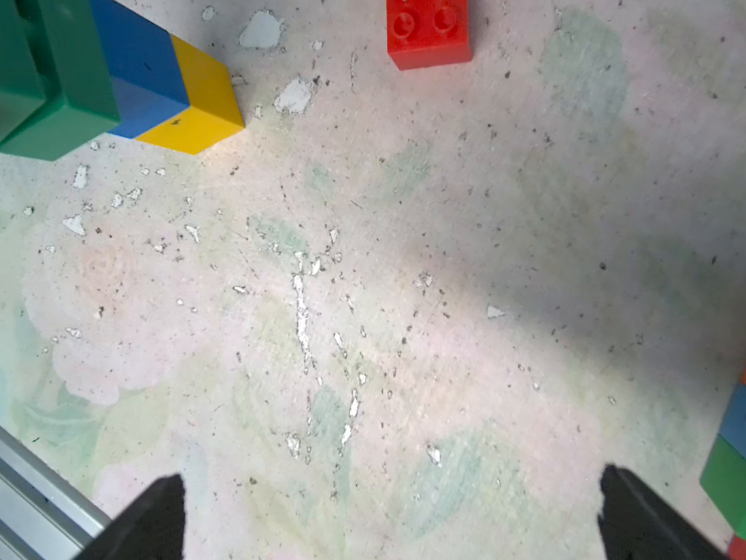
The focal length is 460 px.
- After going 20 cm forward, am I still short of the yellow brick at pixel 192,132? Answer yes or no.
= no
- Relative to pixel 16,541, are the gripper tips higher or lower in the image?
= higher
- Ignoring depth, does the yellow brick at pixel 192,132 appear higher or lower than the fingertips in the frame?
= higher
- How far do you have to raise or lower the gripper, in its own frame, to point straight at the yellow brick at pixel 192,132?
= up 3.2 cm
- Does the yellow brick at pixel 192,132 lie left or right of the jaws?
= left
